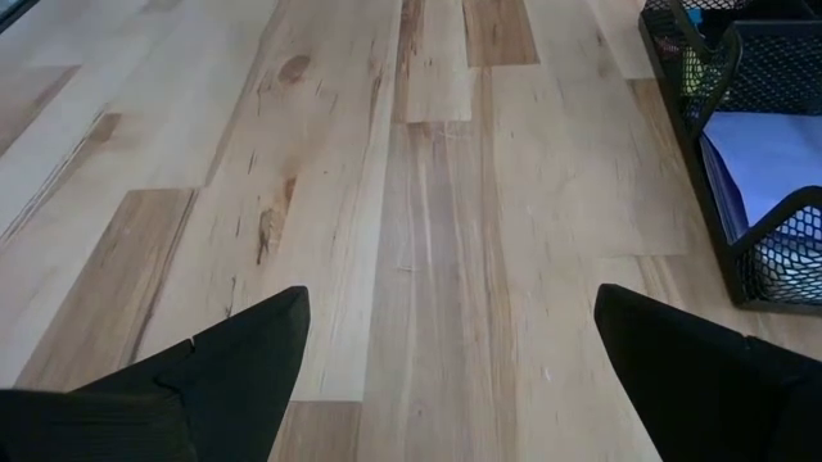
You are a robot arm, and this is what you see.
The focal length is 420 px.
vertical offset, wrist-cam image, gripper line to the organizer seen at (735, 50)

Move 6.6 centimetres up.

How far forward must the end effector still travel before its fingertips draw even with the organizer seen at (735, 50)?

Approximately 8.1 centimetres.

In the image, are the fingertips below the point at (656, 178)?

Yes.

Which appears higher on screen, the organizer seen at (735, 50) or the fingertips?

The organizer seen at (735, 50) is higher in the photo.

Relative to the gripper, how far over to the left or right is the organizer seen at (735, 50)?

That's 11.3 centimetres right.

